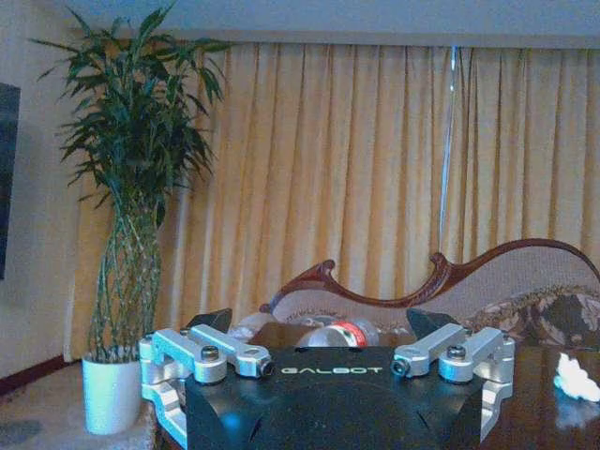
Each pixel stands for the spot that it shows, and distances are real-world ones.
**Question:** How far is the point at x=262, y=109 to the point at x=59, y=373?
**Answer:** 2.20 m

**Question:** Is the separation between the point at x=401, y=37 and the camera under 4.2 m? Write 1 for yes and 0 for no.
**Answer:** 1

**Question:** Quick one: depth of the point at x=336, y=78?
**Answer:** 2.49 m

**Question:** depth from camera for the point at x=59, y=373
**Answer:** 2.38 m

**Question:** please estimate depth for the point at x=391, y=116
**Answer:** 2.45 m

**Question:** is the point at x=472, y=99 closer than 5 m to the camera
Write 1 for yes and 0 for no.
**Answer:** 1

